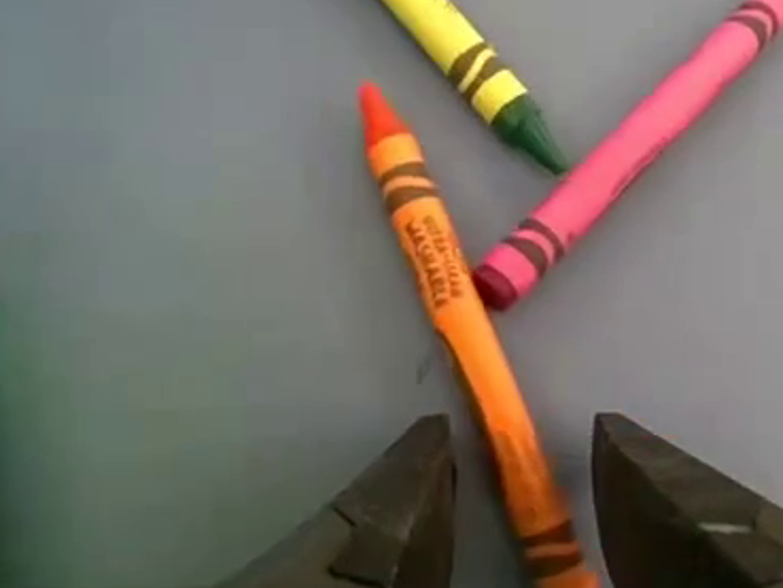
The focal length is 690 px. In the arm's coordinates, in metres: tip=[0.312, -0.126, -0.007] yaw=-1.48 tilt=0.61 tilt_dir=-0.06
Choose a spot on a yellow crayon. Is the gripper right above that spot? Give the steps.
Yellow crayon: at (448, 39)
Spot straight below the gripper: (514, 457)
Error right in the picture ≈ -0.012 m
Error up in the picture ≈ 0.066 m
Picture right, in the arm's axes = (cos(yaw), sin(yaw)) = (cos(-1.48), sin(-1.48)) = (0.091, -0.996)
Picture up, in the arm's axes = (-sin(yaw), cos(yaw)) = (0.996, 0.091)
Move = error right * picture right + error up * picture up = -0.012 * (0.091, -0.996) + 0.066 * (0.996, 0.091) = (0.065, 0.018) m
Goal = tip + move = (0.312, -0.126) + (0.065, 0.018) = (0.377, -0.108) m
Length of the move = sqrt(0.065^2 + 0.018^2) = 0.067 m
Lined up (within 0.02 m)? 0.067 >= 0.02, so no
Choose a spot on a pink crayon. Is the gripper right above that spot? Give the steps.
Pink crayon: at (641, 134)
Spot straight below the gripper: (514, 457)
Error right in the picture ≈ 0.020 m
Error up in the picture ≈ 0.052 m
Picture right, in the arm's axes = (cos(yaw), sin(yaw)) = (cos(-1.48), sin(-1.48)) = (0.091, -0.996)
Picture up, in the arm's axes = (-sin(yaw), cos(yaw)) = (0.996, 0.091)
Move = error right * picture right + error up * picture up = 0.020 * (0.091, -0.996) + 0.052 * (0.996, 0.091) = (0.054, -0.015) m
Goal = tip + move = (0.312, -0.126) + (0.054, -0.015) = (0.366, -0.141) m
Length of the move = sqrt(0.054^2 + (-0.015)^2) = 0.056 m
Lined up (within 0.02 m)? 0.056 >= 0.02, so no
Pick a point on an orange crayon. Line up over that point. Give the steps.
Orange crayon: at (448, 298)
Spot straight below the gripper: (514, 457)
Error right in the picture ≈ -0.012 m
Error up in the picture ≈ 0.023 m
Picture right, in the arm's axes = (cos(yaw), sin(yaw)) = (cos(-1.48), sin(-1.48)) = (0.091, -0.996)
Picture up, in the arm's axes = (-sin(yaw), cos(yaw)) = (0.996, 0.091)
Move = error right * picture right + error up * picture up = -0.012 * (0.091, -0.996) + 0.023 * (0.996, 0.091) = (0.022, 0.014) m
Goal = tip + move = (0.312, -0.126) + (0.022, 0.014) = (0.334, -0.112) m
Length of the move = sqrt(0.022^2 + 0.014^2) = 0.026 m
Lined up before the move (within 0.02 m)? 0.026 >= 0.02, so no
